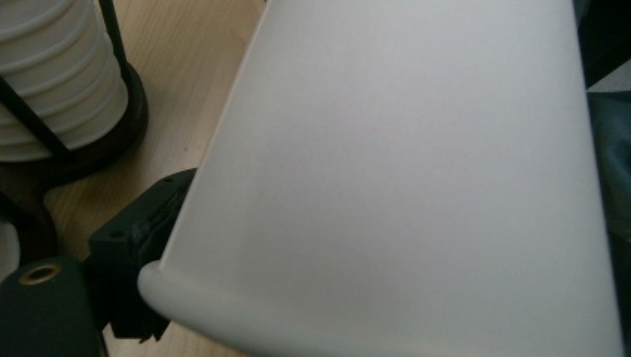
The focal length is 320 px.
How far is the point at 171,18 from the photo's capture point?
0.258 meters

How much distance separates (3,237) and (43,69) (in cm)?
7.3

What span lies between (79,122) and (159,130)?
4.8 cm

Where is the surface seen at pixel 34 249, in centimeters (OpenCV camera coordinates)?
(-13.0, 3.3, 14.8)

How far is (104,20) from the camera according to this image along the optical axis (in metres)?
0.167

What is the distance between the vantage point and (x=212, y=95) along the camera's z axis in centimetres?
22.9

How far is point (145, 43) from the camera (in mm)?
239

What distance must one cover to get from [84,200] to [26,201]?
0.024m

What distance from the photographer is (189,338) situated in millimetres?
154

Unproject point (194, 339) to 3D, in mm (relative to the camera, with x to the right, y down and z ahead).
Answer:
(-58, 77, 154)

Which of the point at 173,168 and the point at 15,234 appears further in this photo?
the point at 173,168

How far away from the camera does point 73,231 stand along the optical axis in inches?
6.51

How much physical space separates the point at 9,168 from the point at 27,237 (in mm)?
41

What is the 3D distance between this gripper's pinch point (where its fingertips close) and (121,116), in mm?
151

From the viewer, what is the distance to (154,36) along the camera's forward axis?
9.61 inches

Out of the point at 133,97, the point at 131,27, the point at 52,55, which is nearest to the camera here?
the point at 52,55

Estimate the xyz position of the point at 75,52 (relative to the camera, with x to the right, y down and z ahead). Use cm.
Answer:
(-10.7, -5.6, 14.3)

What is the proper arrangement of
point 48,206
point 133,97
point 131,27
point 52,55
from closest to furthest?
point 52,55, point 48,206, point 133,97, point 131,27

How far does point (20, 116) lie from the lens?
0.136m

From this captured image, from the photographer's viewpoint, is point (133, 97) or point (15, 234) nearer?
point (15, 234)

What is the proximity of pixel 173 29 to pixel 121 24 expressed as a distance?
0.037 metres

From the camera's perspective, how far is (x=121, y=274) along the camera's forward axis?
2.44 inches

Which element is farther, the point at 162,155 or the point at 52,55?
the point at 162,155

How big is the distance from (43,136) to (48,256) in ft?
0.185

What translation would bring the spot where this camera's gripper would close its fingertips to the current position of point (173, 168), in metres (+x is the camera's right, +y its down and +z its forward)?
(-0.096, -0.013, 0.082)
